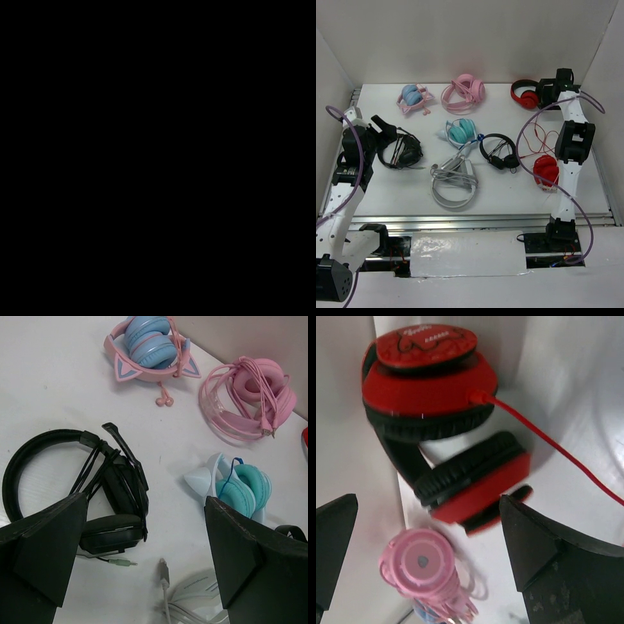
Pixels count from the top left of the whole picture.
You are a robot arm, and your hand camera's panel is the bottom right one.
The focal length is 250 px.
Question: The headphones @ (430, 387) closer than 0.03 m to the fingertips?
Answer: No

